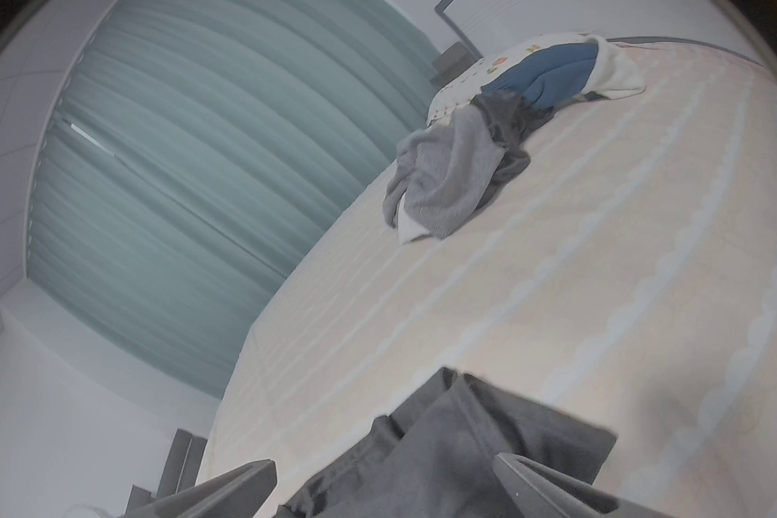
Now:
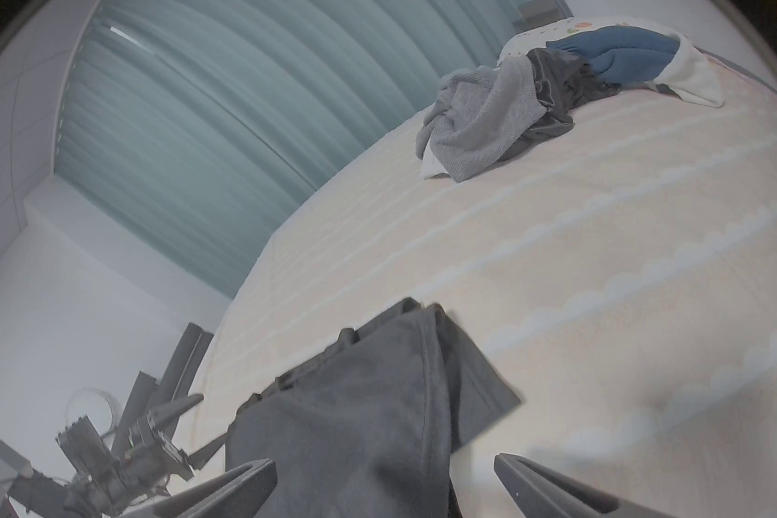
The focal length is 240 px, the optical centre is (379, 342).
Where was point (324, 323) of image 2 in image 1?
[342, 416]
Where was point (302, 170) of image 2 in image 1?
[267, 259]
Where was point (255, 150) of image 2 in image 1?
[221, 247]
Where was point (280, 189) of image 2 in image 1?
[251, 281]
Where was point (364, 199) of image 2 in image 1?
[344, 276]
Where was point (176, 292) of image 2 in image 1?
[160, 398]
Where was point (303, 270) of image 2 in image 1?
[297, 359]
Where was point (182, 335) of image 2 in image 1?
[172, 442]
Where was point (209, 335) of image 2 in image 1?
[202, 441]
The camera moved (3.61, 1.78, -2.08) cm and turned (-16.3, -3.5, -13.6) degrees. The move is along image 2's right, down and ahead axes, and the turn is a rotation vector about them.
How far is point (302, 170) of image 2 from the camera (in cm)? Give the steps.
Same point in image 1: (267, 259)
Lens distortion: too large to triangulate
Depth by eye: about 127.0 cm
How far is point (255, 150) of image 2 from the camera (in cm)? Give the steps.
Same point in image 1: (221, 247)
Lens distortion: too large to triangulate
Depth by eye: about 114.3 cm
